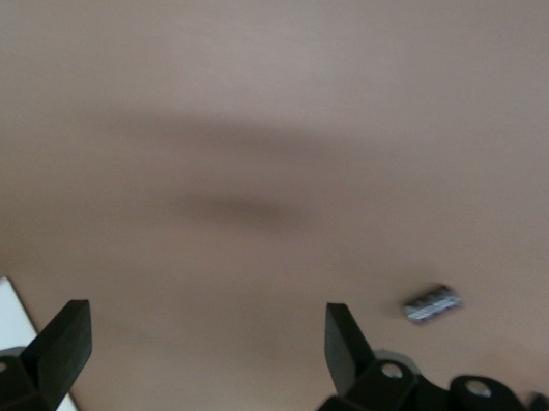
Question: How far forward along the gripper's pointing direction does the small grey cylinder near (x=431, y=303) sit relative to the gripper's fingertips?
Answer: 32.2 cm

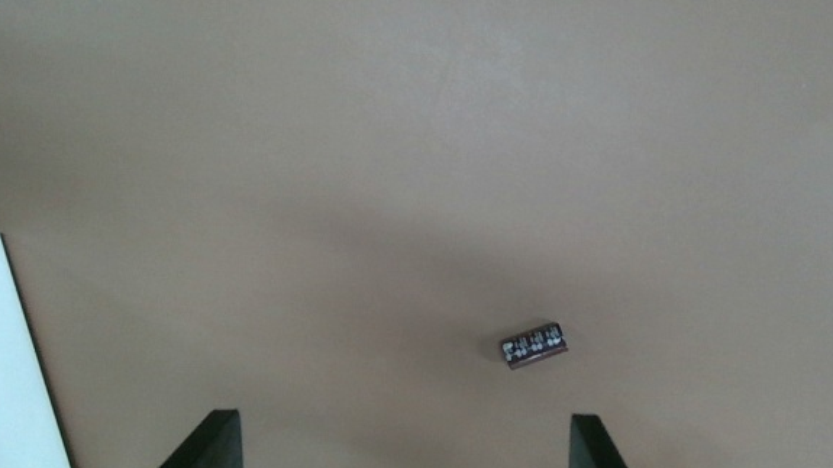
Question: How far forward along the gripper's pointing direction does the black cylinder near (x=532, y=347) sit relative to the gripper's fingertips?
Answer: 38.5 cm

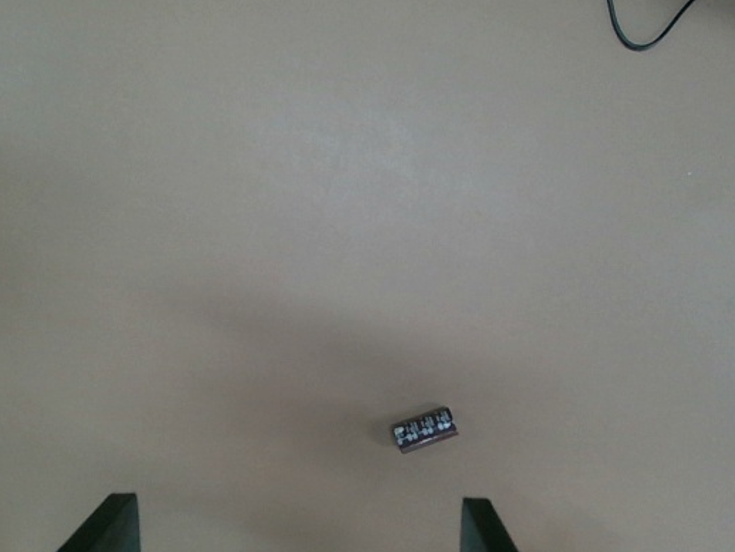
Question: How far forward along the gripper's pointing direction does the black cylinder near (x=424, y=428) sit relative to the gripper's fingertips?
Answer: 38.6 cm

